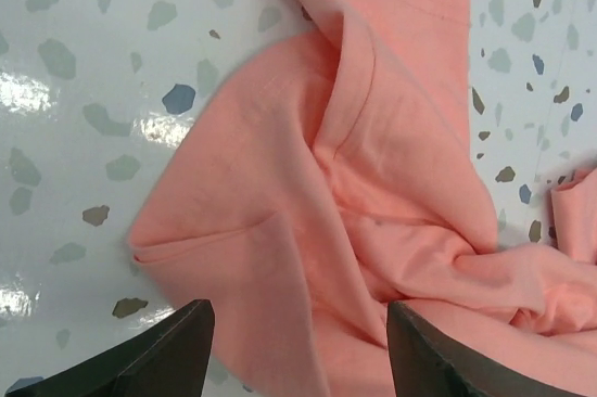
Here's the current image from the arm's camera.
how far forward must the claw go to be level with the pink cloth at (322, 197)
6.8 cm
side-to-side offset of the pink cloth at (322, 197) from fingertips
0.9 cm to the right
